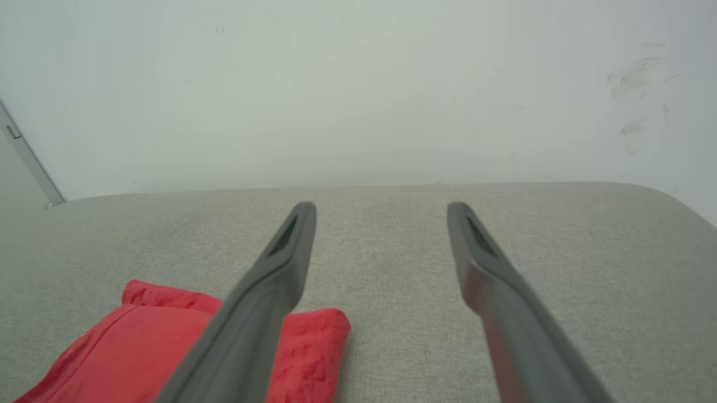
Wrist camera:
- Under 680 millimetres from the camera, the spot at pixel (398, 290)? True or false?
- true
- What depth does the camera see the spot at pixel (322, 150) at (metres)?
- 0.718 metres
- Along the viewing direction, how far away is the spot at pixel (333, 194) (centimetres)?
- 52.8 centimetres
